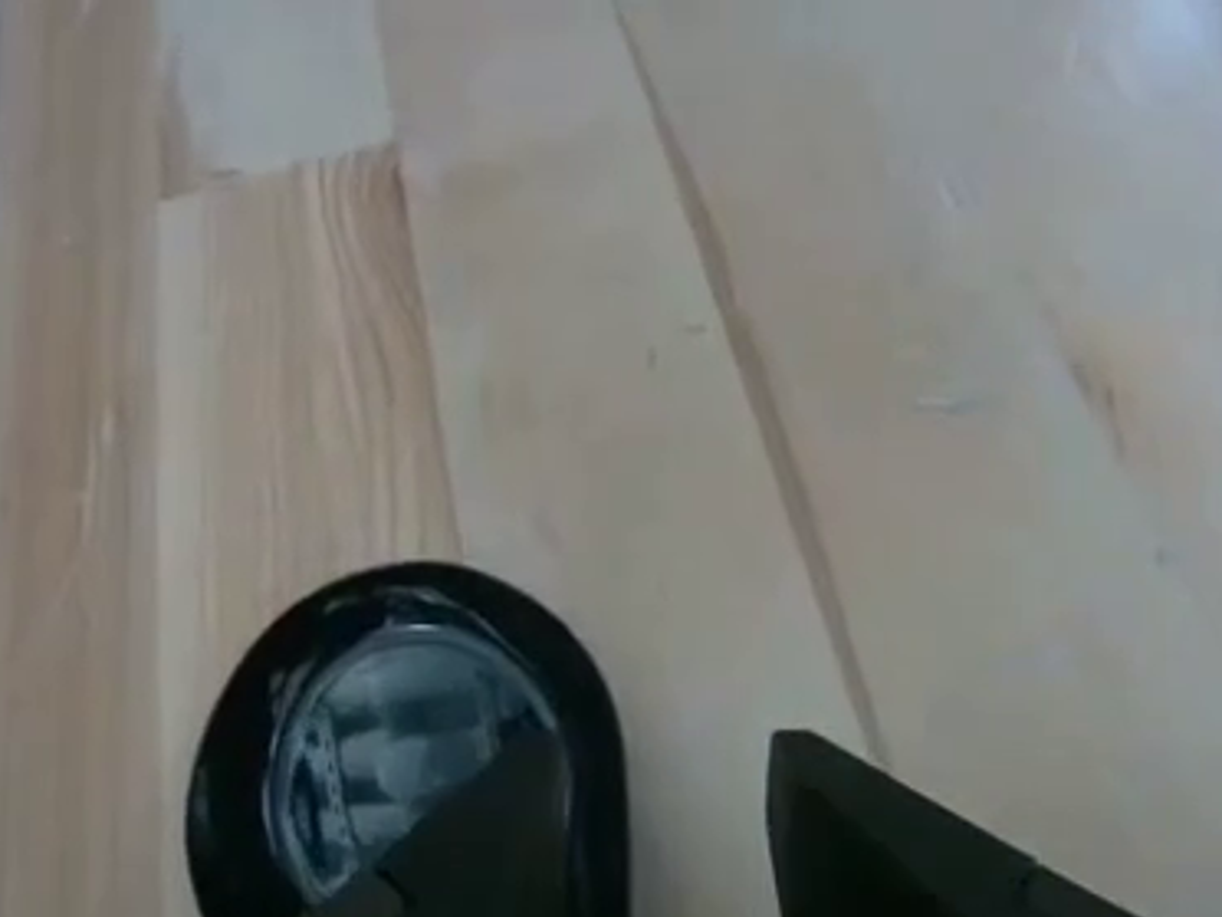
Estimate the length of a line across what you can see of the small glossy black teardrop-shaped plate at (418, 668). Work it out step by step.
Physical span: about 5.2 cm
Opposite edges: (194, 771), (620, 735)
Apparent span = sqrt((620 - 194)^2 + (771 - 735)^2) = 428 px
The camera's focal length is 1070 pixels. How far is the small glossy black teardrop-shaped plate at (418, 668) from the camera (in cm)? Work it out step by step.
Depth = focal length * physical span / apparent span = 1070 * 5.2 / 428 = 13.0 cm
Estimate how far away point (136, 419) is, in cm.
16.7
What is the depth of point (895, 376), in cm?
15.1
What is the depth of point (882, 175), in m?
0.17
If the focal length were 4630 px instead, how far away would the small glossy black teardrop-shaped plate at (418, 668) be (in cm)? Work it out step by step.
Depth = focal length * physical span / apparent span = 4630 * 5.2 / 428 = 56.3 cm
